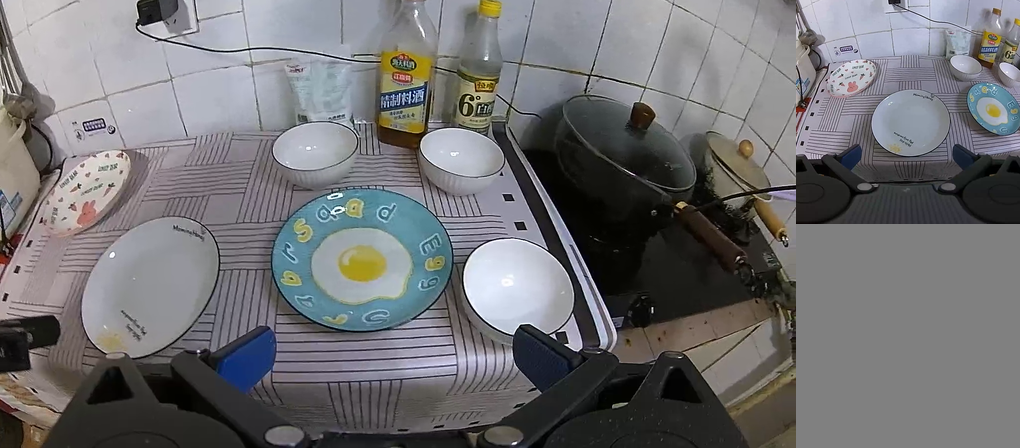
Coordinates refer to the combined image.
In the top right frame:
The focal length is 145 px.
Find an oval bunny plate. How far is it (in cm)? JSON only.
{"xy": [851, 77], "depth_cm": 52.3}
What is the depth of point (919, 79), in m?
0.50
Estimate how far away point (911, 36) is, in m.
0.52
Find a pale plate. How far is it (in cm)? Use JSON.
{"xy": [910, 122], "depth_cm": 40.2}
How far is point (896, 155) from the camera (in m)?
0.36
